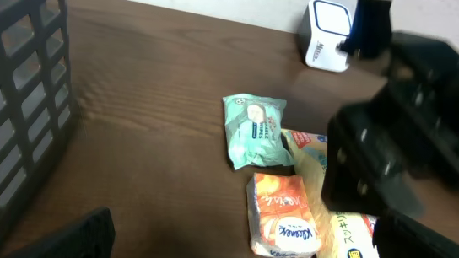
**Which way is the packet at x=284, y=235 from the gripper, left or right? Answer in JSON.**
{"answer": "right"}

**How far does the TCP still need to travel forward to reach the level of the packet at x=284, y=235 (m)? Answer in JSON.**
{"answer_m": 0.092}

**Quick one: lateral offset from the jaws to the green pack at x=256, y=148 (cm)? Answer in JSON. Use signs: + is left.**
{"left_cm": -1.5}

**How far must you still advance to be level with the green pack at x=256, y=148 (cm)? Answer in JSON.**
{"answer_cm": 18.2}

